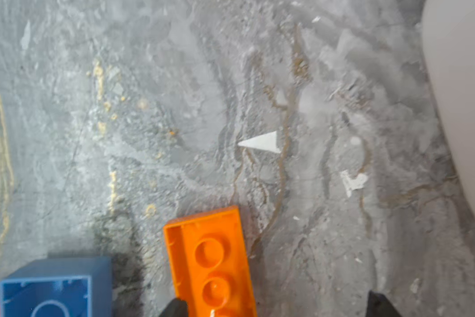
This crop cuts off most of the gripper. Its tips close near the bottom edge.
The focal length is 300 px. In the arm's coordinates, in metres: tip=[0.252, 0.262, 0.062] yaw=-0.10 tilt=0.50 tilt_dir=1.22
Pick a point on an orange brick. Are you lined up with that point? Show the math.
Orange brick: pixel (205, 243)
Spot straight below the gripper: (255, 256)
Error right in the image: about -0.022 m
Error up in the image: about 0.010 m
Image right, in the arm's axes = (cos(yaw), sin(yaw)) = (cos(-0.10), sin(-0.10)) = (0.995, -0.100)
Image up, in the arm's axes = (-sin(yaw), cos(yaw)) = (0.100, 0.995)
Move = error right * image right + error up * image up = -0.022 * (0.995, -0.100) + 0.010 * (0.100, 0.995) = (-0.021, 0.012) m
Target = tip + move = (0.252, 0.262) + (-0.021, 0.012) = (0.231, 0.274) m
Distance to move = sqrt((-0.021)^2 + 0.012^2) = 0.024 m
Lined up (within 0.02 m)? 0.024 >= 0.02, so no
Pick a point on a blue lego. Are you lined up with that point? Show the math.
Blue lego: pixel (56, 296)
Spot straight below the gripper: (255, 256)
Error right in the image: about -0.078 m
Error up in the image: about -0.005 m
Image right, in the arm's axes = (cos(yaw), sin(yaw)) = (cos(-0.10), sin(-0.10)) = (0.995, -0.100)
Image up, in the arm's axes = (-sin(yaw), cos(yaw)) = (0.100, 0.995)
Move = error right * image right + error up * image up = -0.078 * (0.995, -0.100) + (-0.005) * (0.100, 0.995) = (-0.078, 0.003) m
Target = tip + move = (0.252, 0.262) + (-0.078, 0.003) = (0.174, 0.265) m
Distance to move = sqrt((-0.078)^2 + 0.003^2) = 0.078 m
Lined up (within 0.02 m)? 0.078 >= 0.02, so no
